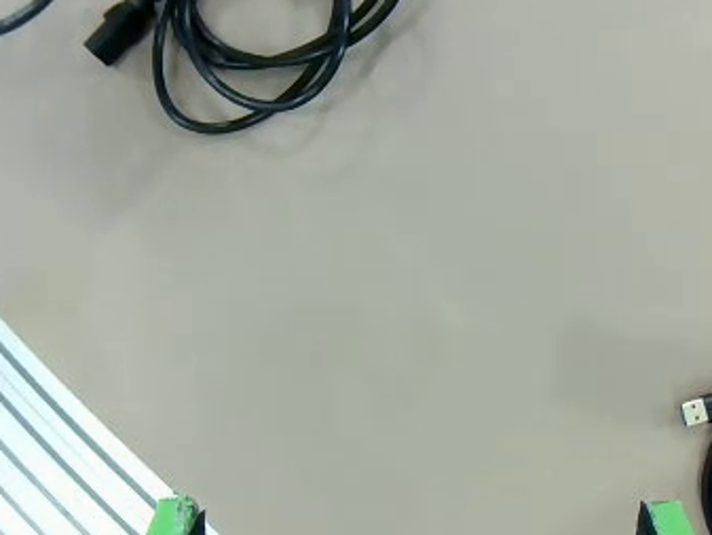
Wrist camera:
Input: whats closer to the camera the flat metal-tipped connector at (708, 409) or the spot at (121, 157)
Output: The flat metal-tipped connector at (708, 409) is nearer.
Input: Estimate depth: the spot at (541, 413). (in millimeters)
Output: Estimated at 377 mm.
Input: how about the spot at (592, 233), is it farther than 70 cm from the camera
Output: nope
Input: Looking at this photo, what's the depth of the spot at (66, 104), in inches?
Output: Roughly 16.6 in.
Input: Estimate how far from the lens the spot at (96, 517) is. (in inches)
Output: About 21.6 in.
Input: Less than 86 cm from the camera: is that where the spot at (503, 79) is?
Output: yep
